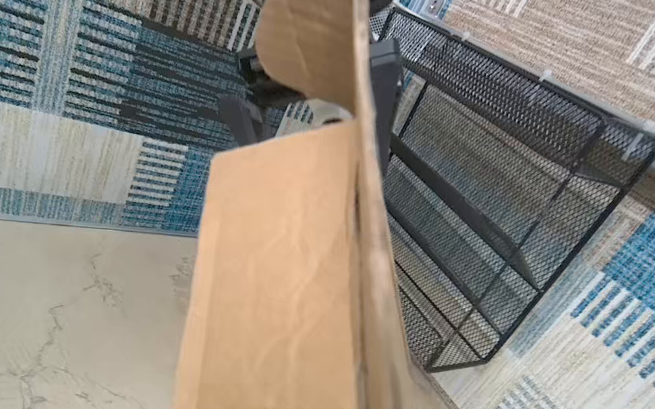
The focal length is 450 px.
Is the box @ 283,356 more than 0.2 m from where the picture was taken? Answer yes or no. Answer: no
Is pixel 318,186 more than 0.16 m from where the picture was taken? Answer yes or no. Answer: no
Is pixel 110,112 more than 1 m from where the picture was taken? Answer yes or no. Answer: no
